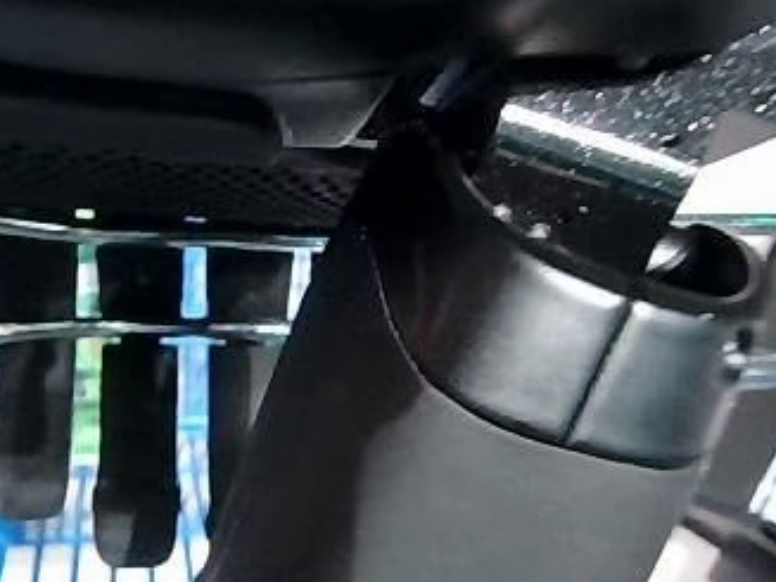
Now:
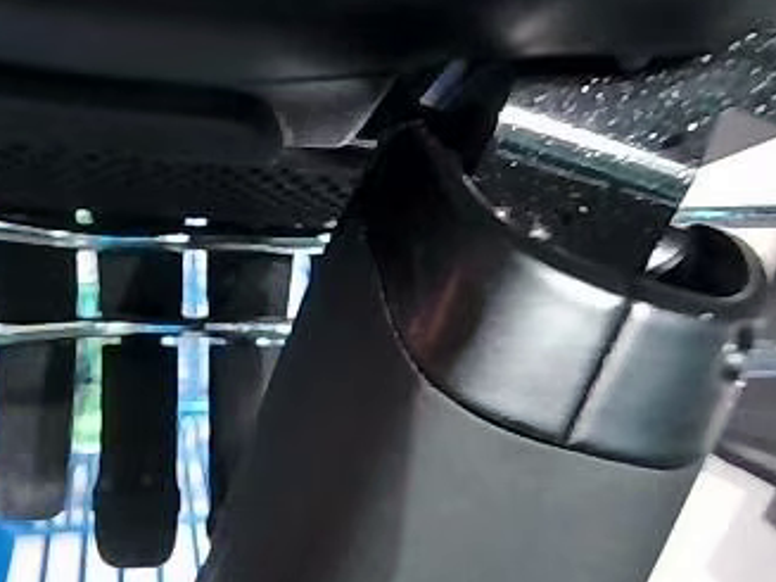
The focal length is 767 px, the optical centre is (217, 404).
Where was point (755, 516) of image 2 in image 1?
[699, 577]
